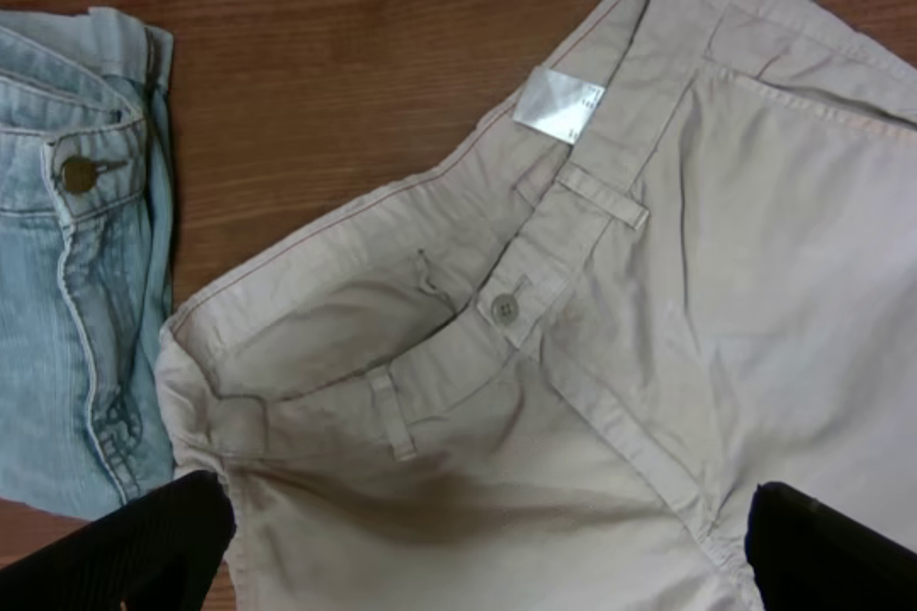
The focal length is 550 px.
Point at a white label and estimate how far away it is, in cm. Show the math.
Pixel: (557, 102)
Opposite edges: (526, 89), (590, 117)
Size in the image = sqrt((590 - 526)**2 + (117 - 89)**2) = 70 px
Real size ~ 4.1 cm
Distance from the camera = focal length * real size / size in the image = 550 * 4.1 / 70 = 32.2 cm
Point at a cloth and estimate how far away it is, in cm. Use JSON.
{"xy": [666, 314], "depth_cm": 32.4}
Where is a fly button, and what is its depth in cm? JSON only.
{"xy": [505, 306], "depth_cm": 32.8}
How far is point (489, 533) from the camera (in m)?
0.331
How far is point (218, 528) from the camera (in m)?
0.093
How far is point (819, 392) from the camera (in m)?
0.320
